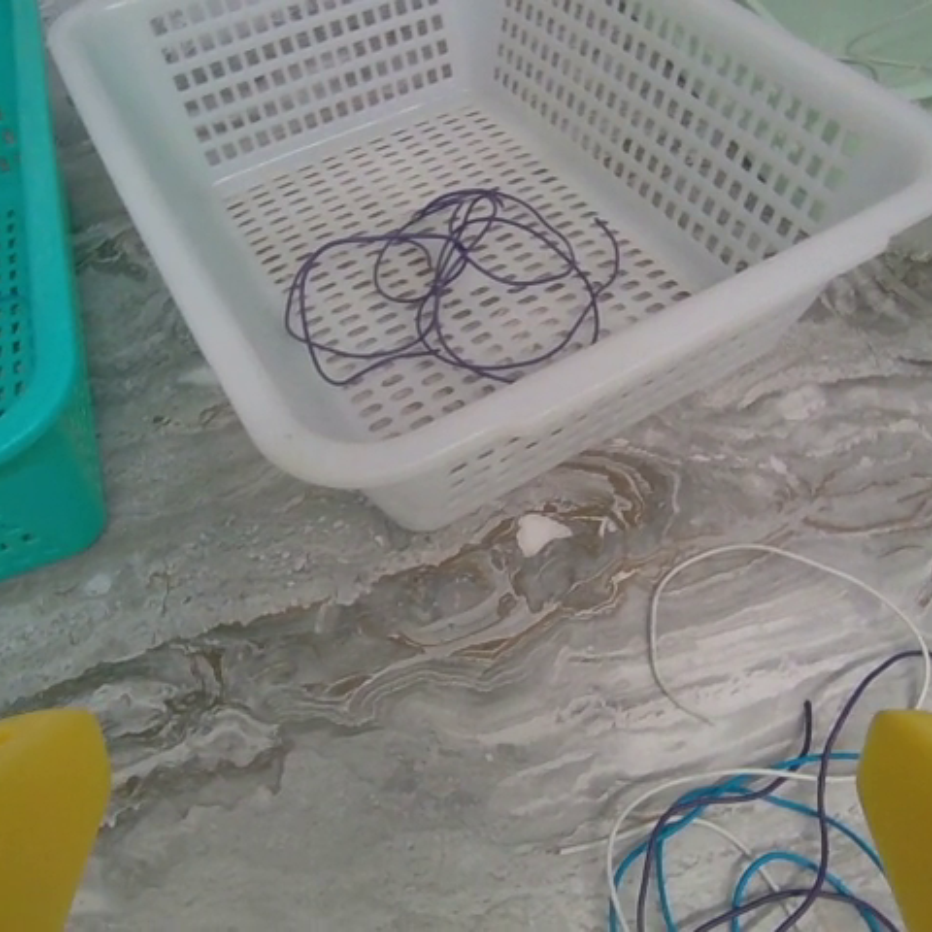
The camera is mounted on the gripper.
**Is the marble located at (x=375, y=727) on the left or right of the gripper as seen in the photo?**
Left.

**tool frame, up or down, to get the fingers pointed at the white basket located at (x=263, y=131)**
Up.

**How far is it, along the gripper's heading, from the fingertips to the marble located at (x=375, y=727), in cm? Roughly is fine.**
~13cm.

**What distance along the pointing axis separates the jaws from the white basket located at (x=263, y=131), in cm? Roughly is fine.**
~41cm.

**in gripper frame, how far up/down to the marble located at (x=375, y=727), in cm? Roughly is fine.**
Down: 13cm.

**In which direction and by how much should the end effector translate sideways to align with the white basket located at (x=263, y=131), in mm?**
Left: 127mm.

